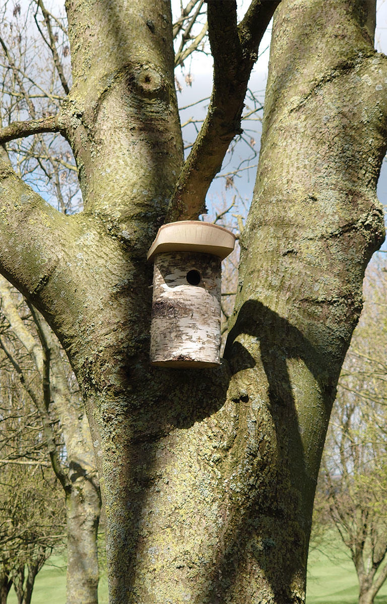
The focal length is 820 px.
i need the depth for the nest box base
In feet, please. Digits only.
4.8
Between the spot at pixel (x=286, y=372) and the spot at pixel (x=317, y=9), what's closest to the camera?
spot at pixel (x=286, y=372)
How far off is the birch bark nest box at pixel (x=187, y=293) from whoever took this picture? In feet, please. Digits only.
5.1
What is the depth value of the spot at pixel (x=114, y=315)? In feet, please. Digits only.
5.0
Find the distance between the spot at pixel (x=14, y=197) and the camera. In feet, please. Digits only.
5.2
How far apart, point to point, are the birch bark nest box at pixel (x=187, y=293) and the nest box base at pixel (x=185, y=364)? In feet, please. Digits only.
0.5
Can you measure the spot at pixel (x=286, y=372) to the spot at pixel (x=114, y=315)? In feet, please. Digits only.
1.1
